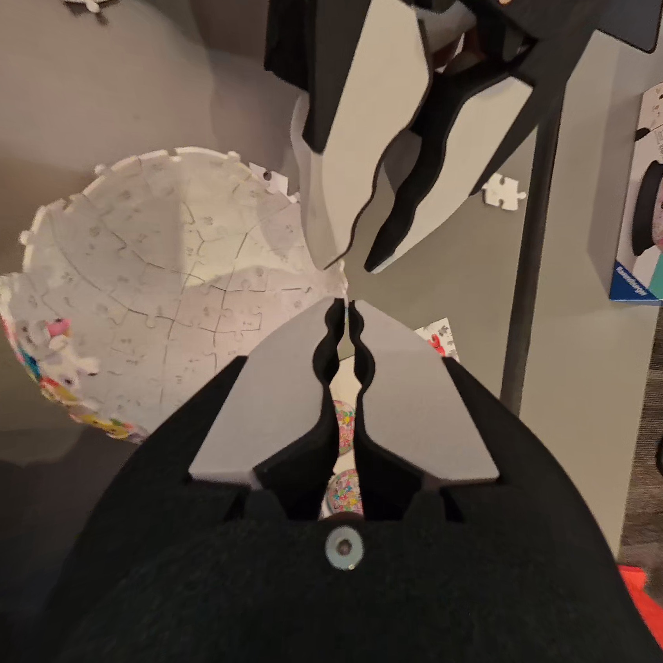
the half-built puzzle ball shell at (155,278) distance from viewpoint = 178 millimetres
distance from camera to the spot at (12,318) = 110 millimetres
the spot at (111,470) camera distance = 210 millimetres
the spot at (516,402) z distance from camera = 276 millimetres
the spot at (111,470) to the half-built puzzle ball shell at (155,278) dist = 129 millimetres
